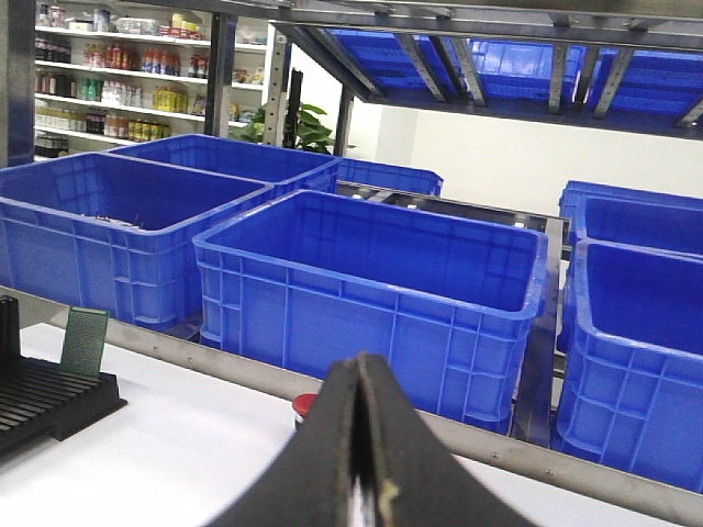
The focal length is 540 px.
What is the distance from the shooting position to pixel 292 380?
68.4 centimetres

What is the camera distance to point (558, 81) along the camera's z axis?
1832mm

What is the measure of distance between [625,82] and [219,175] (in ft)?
4.722

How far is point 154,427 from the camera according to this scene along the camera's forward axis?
1.950 ft

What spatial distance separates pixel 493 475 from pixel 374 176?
1.731 meters

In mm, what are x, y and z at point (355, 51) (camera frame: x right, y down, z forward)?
(26, -733, 1989)

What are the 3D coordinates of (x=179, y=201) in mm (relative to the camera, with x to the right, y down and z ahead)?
(-326, -96, 1048)

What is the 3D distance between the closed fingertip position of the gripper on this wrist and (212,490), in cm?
45.5

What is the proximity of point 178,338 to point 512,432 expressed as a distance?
44.2 cm

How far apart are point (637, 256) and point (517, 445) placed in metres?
0.356

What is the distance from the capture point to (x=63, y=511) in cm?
46.1

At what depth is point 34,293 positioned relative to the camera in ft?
2.717

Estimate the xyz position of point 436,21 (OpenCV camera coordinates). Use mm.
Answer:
(231, -601, 1424)

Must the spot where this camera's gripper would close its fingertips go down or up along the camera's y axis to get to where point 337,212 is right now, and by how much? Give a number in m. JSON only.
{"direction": "up", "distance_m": 0.099}

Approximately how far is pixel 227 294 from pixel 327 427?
0.624m

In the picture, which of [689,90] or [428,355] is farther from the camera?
[689,90]

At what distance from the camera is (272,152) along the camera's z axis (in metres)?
1.308

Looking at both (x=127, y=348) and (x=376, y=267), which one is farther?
(x=376, y=267)

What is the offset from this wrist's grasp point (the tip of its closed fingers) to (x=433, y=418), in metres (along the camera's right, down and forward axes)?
(0.095, 0.161, 0.509)

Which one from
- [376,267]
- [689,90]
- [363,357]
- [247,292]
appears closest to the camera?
[363,357]

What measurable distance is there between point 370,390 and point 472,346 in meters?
0.515

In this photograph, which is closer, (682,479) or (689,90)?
(682,479)

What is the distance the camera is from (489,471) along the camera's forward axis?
1.934 ft

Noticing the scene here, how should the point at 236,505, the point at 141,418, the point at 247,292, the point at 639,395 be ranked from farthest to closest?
the point at 247,292
the point at 141,418
the point at 639,395
the point at 236,505

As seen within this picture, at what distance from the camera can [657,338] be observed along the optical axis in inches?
31.21

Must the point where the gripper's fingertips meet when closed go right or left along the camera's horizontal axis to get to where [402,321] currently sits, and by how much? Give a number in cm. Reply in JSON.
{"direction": "right", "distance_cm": 5.8}

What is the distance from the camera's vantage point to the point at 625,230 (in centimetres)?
105.5
